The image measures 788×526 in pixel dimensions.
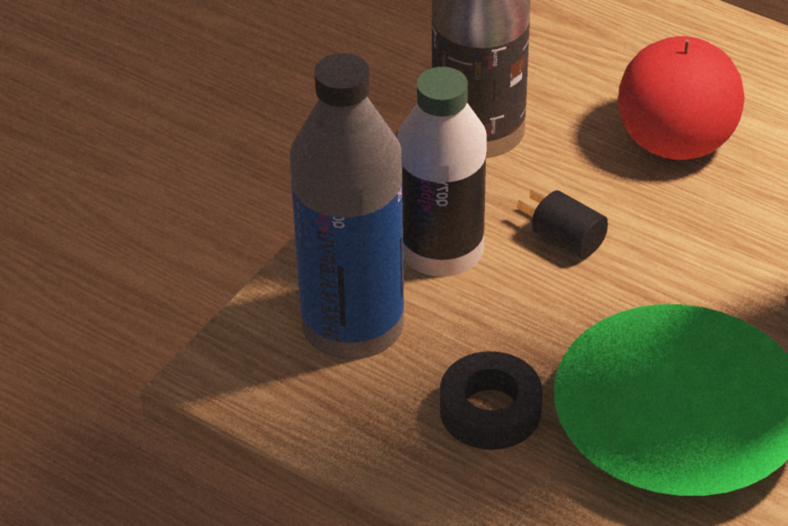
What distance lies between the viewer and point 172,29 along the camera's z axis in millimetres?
2934

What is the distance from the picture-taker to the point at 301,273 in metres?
1.185

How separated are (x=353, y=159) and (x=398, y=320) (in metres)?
0.142

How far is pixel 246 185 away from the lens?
8.851ft

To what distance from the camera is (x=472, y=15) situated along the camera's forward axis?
4.128 feet

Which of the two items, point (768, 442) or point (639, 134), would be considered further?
point (639, 134)

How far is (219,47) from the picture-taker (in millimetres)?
2905

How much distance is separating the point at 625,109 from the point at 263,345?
0.288m

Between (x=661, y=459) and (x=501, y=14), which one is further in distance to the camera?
(x=501, y=14)

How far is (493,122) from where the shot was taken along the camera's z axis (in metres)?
1.316

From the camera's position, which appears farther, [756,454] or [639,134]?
[639,134]

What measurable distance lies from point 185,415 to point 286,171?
5.068 feet

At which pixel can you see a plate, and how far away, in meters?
[676,399], 1.181 meters

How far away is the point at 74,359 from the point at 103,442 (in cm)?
14.2

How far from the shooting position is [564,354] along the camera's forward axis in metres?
1.185

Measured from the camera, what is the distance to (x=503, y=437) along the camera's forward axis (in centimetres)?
115.5

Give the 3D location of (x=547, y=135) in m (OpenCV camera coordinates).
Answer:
(0.104, -0.086, 1.353)

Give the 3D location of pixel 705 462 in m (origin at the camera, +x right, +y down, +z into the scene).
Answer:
(0.178, 0.114, 1.148)
